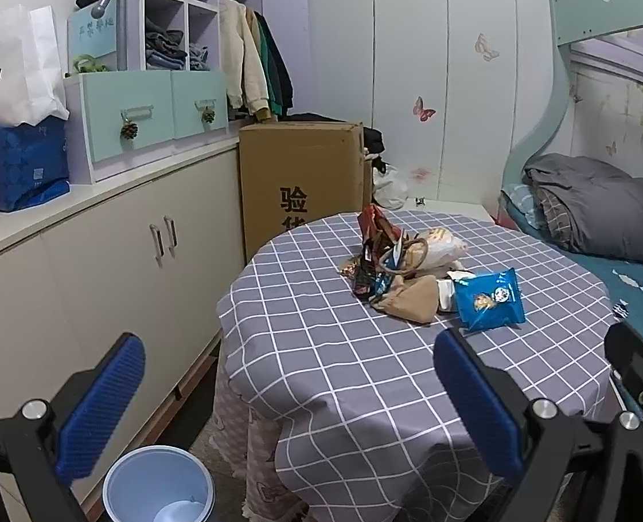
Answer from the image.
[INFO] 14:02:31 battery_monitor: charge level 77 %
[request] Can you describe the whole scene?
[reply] A table with a grey and white grid-patterned cloth stands in a room, with a pile of packets and bags on top of it. Pale cabinets line the left side, a cardboard box sits behind the table, and clothes hang near the back wall. On the right there is a bed with a dark grey cover, and the pale wall has butterfly decorations.
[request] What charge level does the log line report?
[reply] The log line reports a charge level of 77 %.
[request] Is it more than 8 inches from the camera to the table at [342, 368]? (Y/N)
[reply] Y
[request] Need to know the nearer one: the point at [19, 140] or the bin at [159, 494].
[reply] The nearer one is the point at [19, 140].
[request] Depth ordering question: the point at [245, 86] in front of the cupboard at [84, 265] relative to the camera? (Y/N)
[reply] N
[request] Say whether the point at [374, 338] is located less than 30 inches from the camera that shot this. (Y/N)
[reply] Y
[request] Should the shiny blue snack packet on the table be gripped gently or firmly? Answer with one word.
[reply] Gently
